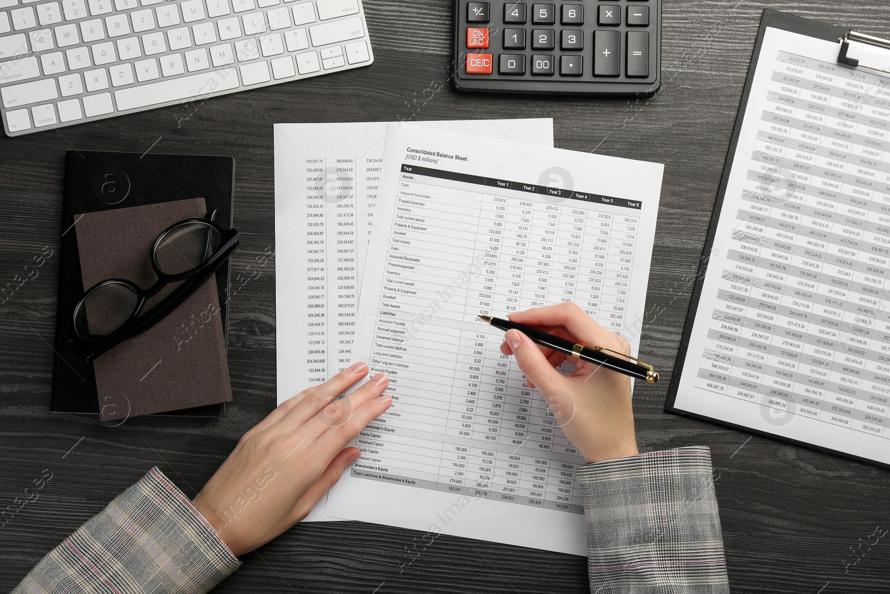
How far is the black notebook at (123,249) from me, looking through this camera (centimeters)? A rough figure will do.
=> Roughly 49 cm.
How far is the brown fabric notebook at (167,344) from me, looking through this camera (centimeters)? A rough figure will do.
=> Roughly 48 cm.
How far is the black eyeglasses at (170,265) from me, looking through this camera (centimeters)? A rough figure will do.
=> Roughly 48 cm.
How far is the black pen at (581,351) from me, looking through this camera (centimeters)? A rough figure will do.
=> Roughly 45 cm.
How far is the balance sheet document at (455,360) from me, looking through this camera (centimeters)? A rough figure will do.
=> Roughly 50 cm.
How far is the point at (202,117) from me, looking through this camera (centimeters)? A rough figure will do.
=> Roughly 50 cm.
